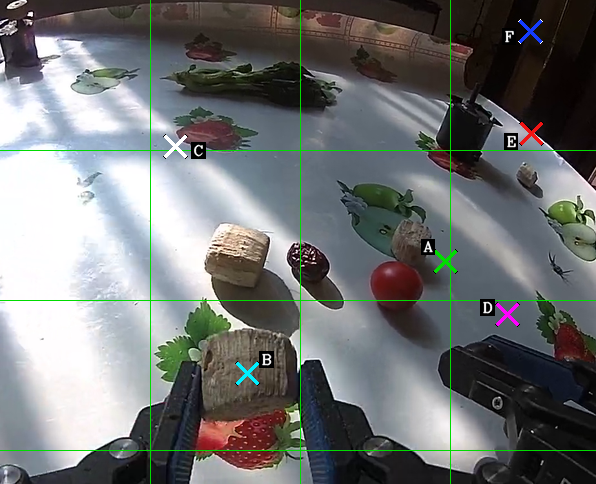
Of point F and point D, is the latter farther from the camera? nope
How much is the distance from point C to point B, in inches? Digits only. 10.5
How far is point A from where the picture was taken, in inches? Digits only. 11.4
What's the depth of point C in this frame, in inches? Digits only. 12.7
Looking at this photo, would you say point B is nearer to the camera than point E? yep
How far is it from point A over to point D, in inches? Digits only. 2.5
